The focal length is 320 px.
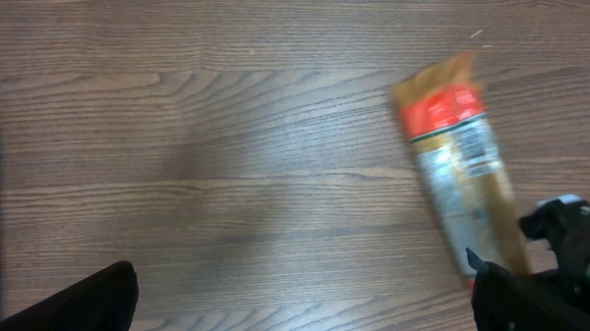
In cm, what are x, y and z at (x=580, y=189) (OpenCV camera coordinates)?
(39.2, 3.2, 42.6)

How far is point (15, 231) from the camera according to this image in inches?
14.13

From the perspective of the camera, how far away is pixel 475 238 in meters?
0.412

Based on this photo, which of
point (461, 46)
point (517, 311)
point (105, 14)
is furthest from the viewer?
point (461, 46)

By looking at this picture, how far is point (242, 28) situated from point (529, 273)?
1.606 feet

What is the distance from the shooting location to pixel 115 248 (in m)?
0.369

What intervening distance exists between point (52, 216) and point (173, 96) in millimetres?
192

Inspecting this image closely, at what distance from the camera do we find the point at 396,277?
40.4 centimetres

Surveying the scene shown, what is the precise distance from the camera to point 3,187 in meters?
0.357

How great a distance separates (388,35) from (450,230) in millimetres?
260

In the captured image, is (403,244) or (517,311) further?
(403,244)

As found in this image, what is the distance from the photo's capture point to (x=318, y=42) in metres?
0.385

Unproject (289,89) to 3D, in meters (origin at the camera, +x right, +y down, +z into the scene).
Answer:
(-0.006, -0.091, 0.383)

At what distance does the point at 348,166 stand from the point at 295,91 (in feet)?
0.365

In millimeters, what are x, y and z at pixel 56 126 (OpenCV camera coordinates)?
(-267, -44, 359)

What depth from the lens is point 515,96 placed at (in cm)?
41.3

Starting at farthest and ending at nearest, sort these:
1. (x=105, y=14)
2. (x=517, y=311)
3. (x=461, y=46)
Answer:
(x=461, y=46) → (x=105, y=14) → (x=517, y=311)

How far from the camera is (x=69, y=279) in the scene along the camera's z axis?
0.366 meters

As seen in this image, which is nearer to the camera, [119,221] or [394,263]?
[119,221]

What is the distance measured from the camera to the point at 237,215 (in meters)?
0.381

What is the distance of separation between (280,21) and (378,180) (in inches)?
8.91

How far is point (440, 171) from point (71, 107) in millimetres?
445
